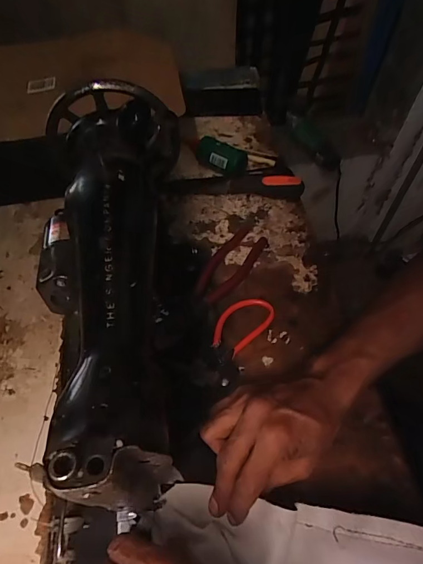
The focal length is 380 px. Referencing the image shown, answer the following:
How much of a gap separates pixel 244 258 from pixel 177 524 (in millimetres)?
303

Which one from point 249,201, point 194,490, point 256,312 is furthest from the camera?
point 249,201

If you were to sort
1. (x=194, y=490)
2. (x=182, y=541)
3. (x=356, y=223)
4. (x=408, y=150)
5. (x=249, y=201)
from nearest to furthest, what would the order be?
(x=182, y=541) < (x=194, y=490) < (x=249, y=201) < (x=408, y=150) < (x=356, y=223)

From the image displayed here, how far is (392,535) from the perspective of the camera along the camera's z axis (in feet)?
0.930

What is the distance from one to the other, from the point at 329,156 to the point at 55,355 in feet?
3.515

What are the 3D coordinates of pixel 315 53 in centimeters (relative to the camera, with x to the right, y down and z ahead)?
(34.1, -74.9, 122.7)

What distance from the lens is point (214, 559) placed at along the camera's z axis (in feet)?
0.960

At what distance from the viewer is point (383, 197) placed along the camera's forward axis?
1.373 m

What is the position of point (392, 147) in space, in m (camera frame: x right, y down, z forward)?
(0.578, -0.429, 1.197)

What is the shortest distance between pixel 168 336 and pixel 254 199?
0.251 m

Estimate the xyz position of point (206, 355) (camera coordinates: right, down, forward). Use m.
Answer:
(-0.005, 0.082, 0.417)

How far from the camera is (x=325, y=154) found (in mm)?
1202

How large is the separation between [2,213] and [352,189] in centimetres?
115.0

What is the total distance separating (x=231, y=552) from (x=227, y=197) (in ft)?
1.397

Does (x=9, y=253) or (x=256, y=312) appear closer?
(x=256, y=312)

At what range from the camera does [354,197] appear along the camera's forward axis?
136.7 centimetres

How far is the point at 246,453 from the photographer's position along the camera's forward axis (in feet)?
1.002

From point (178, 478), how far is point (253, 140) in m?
0.519

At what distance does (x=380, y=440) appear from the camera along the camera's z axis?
36.4 cm

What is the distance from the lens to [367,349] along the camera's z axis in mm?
355

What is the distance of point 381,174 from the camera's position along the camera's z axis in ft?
4.241

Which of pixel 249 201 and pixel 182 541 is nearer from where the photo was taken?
pixel 182 541

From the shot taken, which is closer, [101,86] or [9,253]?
[101,86]
